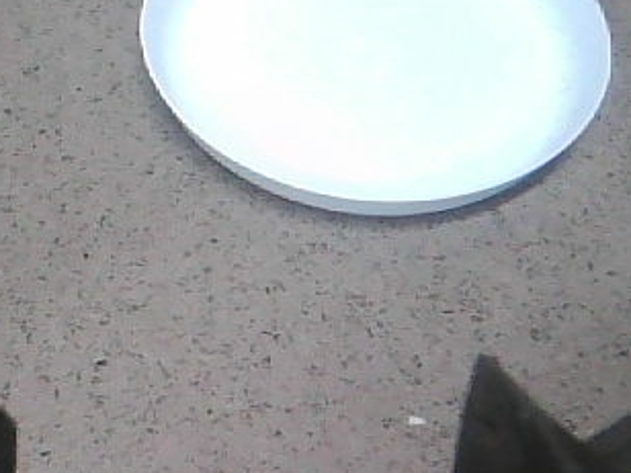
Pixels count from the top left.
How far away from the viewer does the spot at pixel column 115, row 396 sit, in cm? Measured from the camera, the spot at pixel column 115, row 396 is 30.9 cm away.
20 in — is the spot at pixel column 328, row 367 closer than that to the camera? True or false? true
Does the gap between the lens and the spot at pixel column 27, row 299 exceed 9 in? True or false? true
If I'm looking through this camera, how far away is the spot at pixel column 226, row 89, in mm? The range from the camera to the spot at pixel column 226, row 89 is 387 mm.
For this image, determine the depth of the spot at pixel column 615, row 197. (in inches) The estimated depth of the spot at pixel column 615, row 197 from the camera is 14.5 in.
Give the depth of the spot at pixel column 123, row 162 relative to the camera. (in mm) The spot at pixel column 123, row 162 sits 364 mm from the camera.
